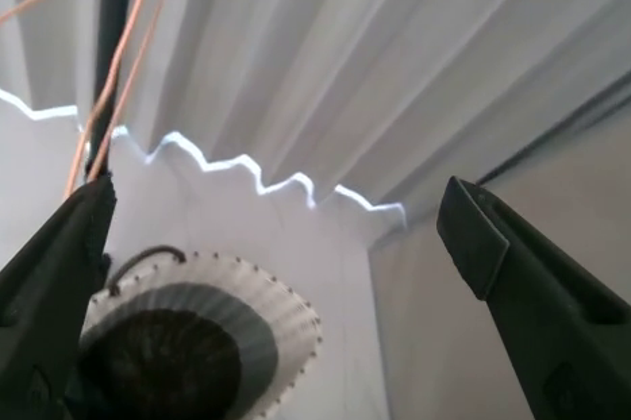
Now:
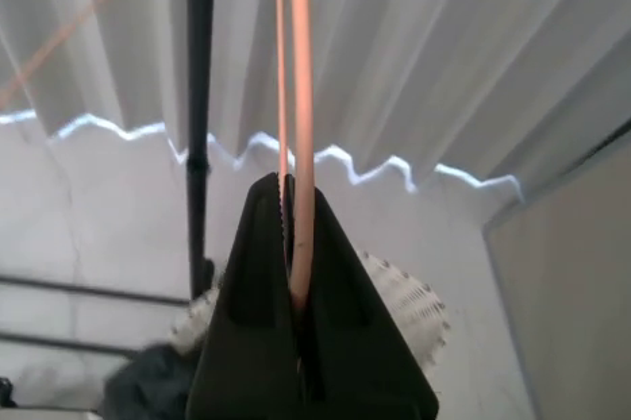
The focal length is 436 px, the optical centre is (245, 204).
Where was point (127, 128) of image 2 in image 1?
[35, 108]
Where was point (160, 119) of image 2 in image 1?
[72, 104]
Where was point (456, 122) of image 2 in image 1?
[356, 150]
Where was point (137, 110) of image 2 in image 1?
[47, 92]
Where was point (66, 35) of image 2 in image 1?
out of view
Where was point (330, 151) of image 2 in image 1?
[240, 160]
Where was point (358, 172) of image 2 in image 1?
[265, 183]
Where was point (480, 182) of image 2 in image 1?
[372, 207]
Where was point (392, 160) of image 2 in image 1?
[297, 176]
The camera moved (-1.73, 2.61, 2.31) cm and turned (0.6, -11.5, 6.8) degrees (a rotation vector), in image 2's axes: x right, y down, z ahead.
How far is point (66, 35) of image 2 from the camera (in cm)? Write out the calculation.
Match in image 1: out of view, so can't triangulate
Depth ≈ 111.8 cm
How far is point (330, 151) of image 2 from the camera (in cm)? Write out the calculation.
Match in image 1: (240, 160)
Lens distortion: small
Without the rotation = (240, 160) rotated by (-0.6, 11.5, -6.8) degrees = (323, 160)
Parallax in y = 160 - 151 = 9 px, too small to triangulate
Depth ≈ 142.8 cm
